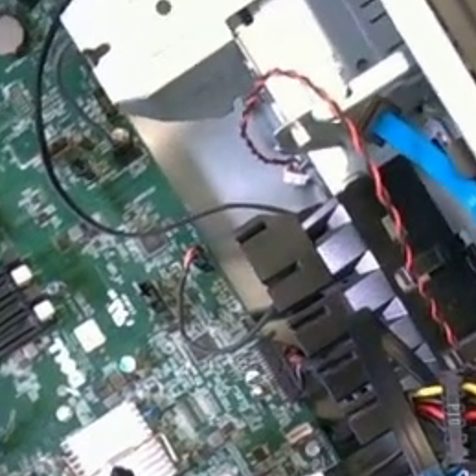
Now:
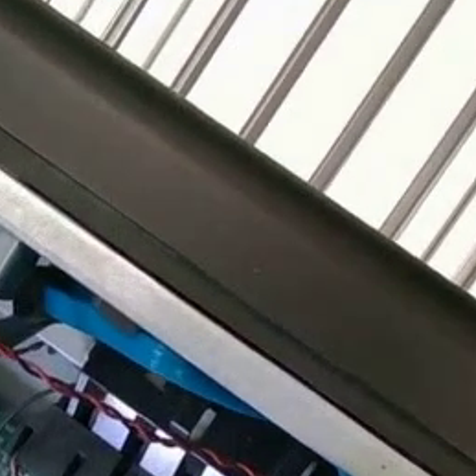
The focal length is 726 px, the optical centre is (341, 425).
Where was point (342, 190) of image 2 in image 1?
out of view
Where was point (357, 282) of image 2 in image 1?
out of view
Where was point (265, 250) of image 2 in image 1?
out of view
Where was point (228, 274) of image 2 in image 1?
out of view
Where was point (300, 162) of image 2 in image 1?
out of view
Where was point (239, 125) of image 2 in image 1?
out of view
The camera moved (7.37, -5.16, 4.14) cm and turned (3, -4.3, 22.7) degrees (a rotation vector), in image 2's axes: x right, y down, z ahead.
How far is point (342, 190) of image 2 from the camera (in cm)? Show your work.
Match in image 1: out of view, so can't triangulate
Depth: about 33.2 cm
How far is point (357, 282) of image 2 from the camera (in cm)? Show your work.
Match in image 1: out of view, so can't triangulate
Depth: about 15.9 cm
